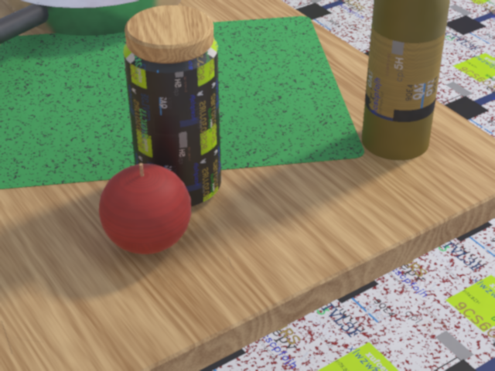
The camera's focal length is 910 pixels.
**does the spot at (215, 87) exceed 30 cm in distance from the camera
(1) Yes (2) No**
(1) Yes

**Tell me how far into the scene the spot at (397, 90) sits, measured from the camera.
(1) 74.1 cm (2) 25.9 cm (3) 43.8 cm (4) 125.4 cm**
(1) 74.1 cm

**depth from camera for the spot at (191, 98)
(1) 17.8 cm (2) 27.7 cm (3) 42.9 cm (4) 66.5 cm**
(4) 66.5 cm

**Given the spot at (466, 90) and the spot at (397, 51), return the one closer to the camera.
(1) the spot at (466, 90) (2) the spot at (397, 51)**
(2) the spot at (397, 51)

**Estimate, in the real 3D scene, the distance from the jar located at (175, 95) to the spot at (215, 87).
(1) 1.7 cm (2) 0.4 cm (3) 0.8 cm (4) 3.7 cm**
(4) 3.7 cm

